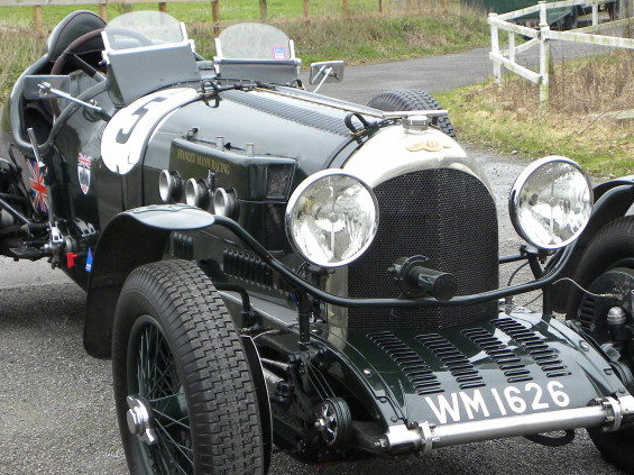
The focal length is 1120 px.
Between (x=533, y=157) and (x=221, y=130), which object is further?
(x=533, y=157)

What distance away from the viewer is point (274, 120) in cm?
451

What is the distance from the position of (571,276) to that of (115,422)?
1996 mm

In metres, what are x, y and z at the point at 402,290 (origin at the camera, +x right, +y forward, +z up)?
(0.29, 3.77, -0.18)

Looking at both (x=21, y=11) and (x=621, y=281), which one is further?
(x=21, y=11)

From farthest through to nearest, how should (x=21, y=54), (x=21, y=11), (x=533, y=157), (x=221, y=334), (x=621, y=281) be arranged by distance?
(x=21, y=11)
(x=21, y=54)
(x=533, y=157)
(x=621, y=281)
(x=221, y=334)

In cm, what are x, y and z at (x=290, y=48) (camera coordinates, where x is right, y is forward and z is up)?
(-14, 571, 95)

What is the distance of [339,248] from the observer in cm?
365

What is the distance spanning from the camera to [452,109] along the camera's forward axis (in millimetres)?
13645

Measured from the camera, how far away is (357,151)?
13.0 ft

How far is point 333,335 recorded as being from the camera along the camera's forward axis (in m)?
3.85

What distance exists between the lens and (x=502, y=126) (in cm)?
1210

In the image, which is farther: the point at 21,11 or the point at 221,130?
the point at 21,11

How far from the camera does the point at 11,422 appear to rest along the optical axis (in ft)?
15.8

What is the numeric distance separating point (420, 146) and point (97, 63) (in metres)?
3.17

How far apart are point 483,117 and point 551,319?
8.98 metres

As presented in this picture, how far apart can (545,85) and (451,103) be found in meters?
1.80

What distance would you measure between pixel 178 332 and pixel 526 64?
14221 millimetres

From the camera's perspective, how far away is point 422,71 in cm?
1923

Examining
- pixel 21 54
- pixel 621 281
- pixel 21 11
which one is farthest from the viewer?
pixel 21 11

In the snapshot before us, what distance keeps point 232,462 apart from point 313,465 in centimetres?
100

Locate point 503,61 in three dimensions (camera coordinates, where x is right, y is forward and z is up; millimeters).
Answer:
(2306, 13887, 2180)

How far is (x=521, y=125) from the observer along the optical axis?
11.9 metres
